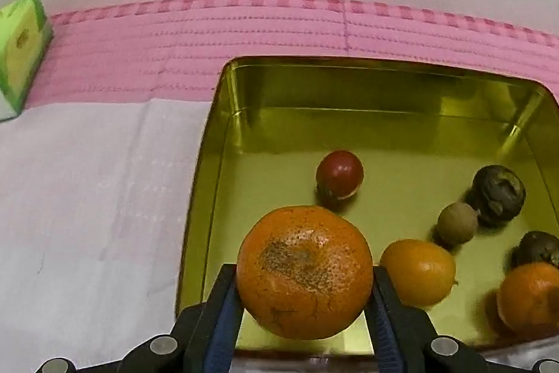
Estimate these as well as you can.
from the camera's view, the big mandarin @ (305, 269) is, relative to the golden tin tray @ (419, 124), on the left.
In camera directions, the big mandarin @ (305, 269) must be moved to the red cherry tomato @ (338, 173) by 20 millimeters right, 25 millimeters up and 112 millimeters forward.
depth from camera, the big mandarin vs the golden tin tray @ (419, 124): closer
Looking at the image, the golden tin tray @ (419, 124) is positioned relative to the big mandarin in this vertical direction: up.
